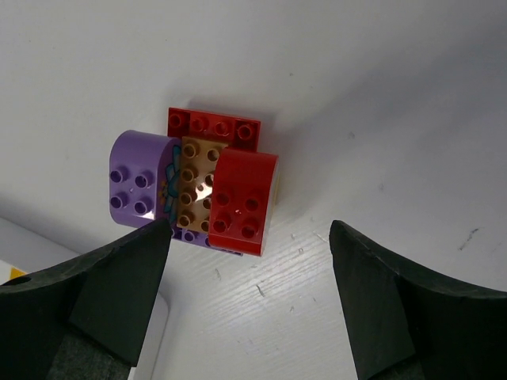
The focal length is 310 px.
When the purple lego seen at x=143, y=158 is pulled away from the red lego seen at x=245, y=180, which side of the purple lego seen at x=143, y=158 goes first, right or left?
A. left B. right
A. left
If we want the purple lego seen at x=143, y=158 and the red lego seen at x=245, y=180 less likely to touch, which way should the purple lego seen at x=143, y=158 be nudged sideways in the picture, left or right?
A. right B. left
B. left
